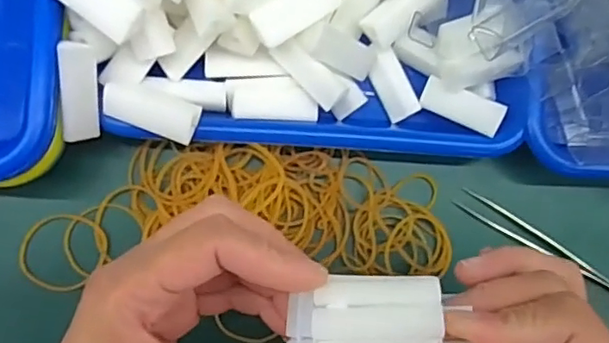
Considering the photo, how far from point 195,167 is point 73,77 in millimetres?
76

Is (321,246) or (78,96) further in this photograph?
(321,246)

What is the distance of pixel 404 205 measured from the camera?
0.323m

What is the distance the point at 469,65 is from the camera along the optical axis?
296mm

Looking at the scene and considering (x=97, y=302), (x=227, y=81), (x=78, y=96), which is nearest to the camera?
(x=97, y=302)

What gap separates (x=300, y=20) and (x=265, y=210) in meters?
0.101

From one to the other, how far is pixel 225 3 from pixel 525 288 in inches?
7.37

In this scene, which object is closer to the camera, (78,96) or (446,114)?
(78,96)

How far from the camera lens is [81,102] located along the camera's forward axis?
0.282m

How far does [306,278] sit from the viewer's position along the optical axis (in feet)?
0.647

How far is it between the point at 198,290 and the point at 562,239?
0.221m

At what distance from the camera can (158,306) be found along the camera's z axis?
0.197 meters

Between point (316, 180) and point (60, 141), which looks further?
point (316, 180)

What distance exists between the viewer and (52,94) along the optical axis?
275 mm

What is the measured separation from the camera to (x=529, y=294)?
198 mm

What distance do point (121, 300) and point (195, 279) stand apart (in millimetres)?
25

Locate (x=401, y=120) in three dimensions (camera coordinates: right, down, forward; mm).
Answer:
(56, -29, 326)

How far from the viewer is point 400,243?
0.320m

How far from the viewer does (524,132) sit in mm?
309

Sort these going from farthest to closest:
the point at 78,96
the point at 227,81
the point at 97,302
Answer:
1. the point at 227,81
2. the point at 78,96
3. the point at 97,302

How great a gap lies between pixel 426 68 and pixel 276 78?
0.083m

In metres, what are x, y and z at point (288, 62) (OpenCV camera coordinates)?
(-0.009, -0.057, 0.304)

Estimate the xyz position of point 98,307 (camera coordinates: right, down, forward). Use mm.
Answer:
(-70, 46, 194)
